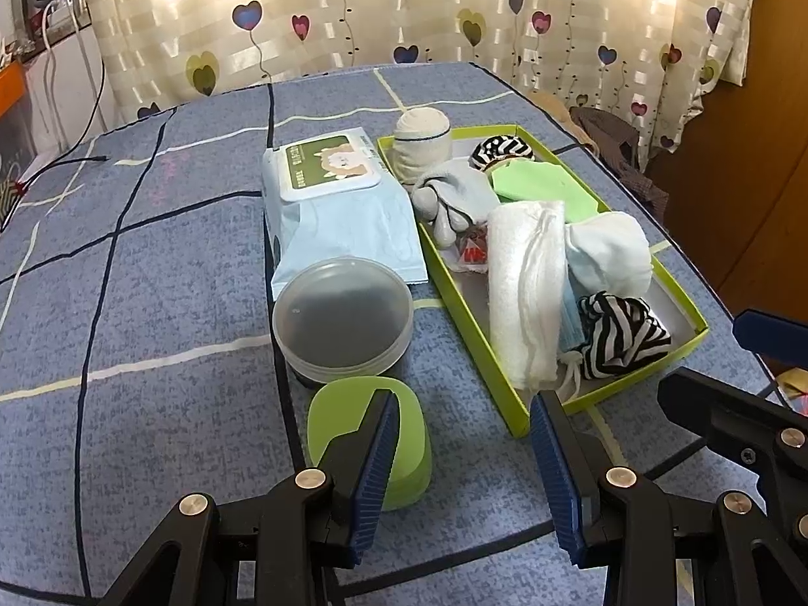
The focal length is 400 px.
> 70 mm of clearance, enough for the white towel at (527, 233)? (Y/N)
Y
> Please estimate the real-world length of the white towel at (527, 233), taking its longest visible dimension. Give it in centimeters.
It's 10.4 cm long.
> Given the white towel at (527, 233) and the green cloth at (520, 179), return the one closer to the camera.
The white towel is nearer the lens.
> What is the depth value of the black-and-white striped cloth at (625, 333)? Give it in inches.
Around 8.6 in.
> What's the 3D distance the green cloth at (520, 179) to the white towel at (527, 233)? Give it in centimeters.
9.8 cm
